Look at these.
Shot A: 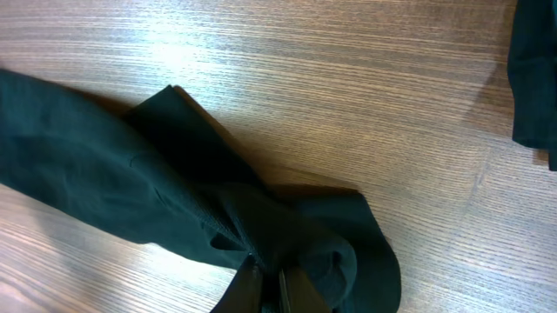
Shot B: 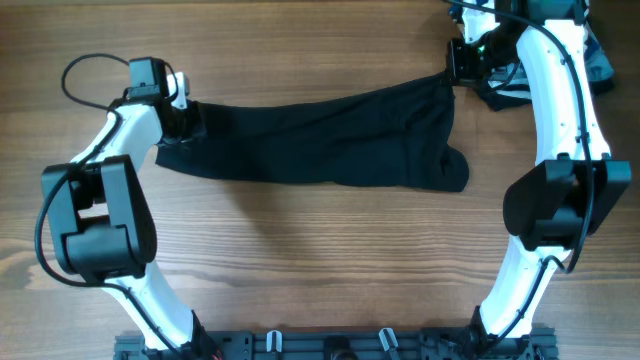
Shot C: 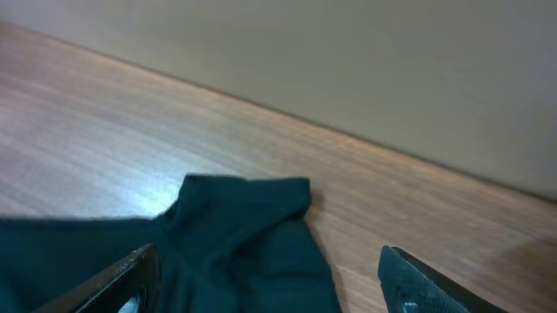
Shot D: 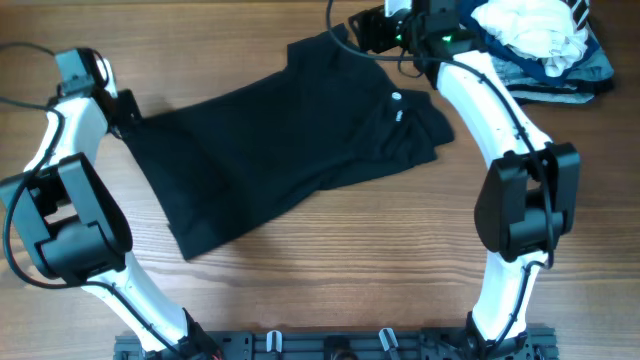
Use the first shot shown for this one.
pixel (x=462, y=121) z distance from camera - 21.3cm
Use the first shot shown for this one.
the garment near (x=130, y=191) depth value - 31.8cm
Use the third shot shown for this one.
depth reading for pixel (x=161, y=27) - 32.2cm
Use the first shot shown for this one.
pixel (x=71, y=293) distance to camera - 41.2cm
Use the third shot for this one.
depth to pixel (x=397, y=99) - 24.8cm
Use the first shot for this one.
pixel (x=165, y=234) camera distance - 32.1cm
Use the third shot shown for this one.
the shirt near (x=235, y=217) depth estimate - 29.0cm
